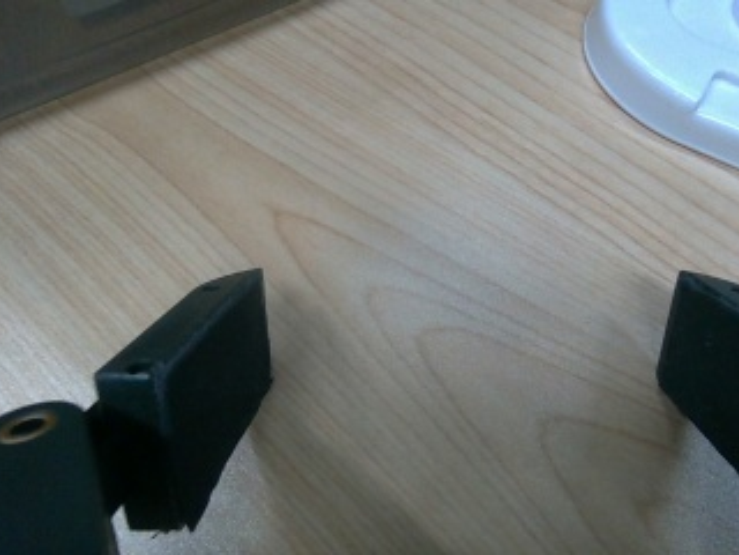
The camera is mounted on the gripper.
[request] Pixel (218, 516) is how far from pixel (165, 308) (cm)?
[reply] 4.5 cm
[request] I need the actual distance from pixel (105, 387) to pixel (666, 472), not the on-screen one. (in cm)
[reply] 9.3 cm
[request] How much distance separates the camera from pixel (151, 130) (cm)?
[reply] 13.9 cm
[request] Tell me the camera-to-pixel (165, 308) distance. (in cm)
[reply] 11.3 cm
